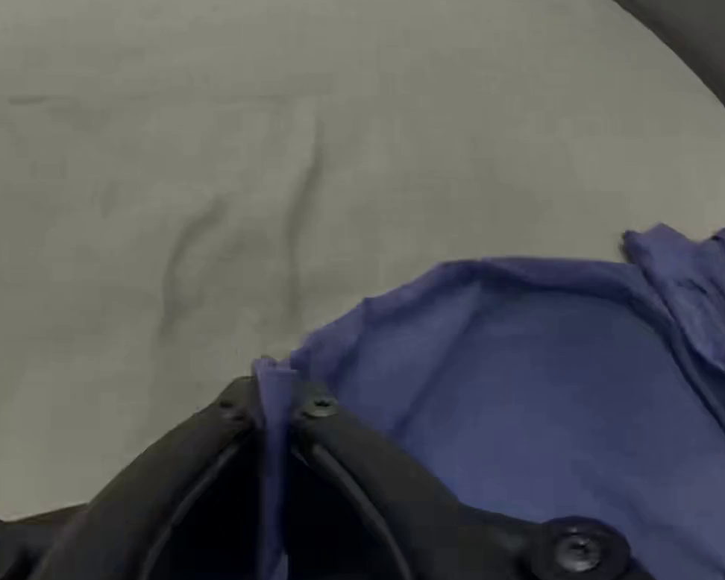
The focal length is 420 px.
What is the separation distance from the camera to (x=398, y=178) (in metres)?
0.295

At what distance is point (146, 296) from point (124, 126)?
0.478 feet

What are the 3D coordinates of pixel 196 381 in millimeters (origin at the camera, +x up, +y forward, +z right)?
(-47, 192, -77)

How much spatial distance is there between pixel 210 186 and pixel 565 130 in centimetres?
35.4

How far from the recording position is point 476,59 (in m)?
0.432

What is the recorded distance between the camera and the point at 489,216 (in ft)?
0.982

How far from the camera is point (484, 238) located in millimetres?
287

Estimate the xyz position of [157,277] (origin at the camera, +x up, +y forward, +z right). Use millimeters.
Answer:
(4, 211, -110)

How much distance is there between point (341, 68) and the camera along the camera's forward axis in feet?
1.163

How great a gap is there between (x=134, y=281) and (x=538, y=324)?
8.60 inches

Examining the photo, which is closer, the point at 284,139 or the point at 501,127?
the point at 284,139

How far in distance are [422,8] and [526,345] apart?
0.484m

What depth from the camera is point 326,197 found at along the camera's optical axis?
0.883 ft

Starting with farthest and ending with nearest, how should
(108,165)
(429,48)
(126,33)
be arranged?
(429,48), (126,33), (108,165)

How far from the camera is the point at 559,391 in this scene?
20.7cm

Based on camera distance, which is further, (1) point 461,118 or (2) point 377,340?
(1) point 461,118

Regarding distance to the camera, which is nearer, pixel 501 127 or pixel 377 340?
pixel 377 340

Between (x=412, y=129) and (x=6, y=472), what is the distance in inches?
13.95

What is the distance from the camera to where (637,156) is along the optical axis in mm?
414

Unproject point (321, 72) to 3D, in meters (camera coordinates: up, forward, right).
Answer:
(0.193, 0.345, -0.032)

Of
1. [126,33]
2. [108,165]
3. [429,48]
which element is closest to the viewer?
[108,165]

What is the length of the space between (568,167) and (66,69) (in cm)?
47.0

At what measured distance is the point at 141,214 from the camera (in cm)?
22.6
